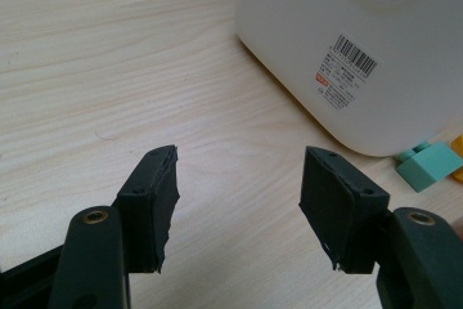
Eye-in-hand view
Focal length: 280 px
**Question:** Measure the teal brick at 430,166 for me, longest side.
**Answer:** 3.5 centimeters

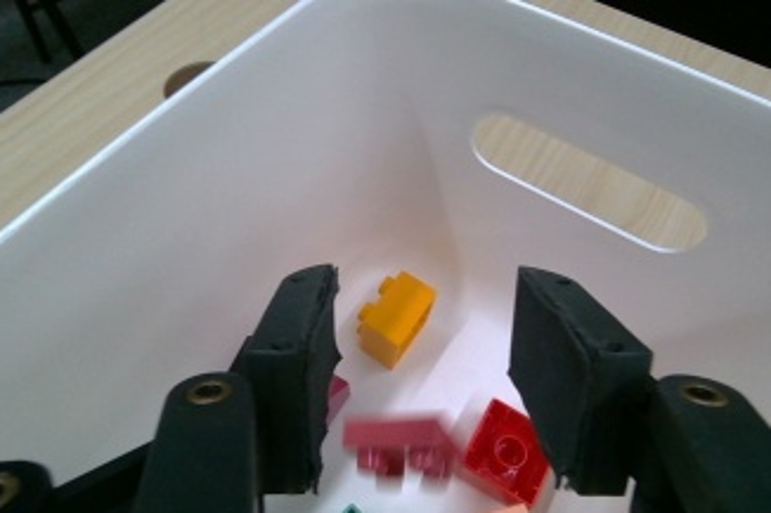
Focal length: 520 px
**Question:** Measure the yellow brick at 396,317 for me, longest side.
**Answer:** 4.2 centimeters

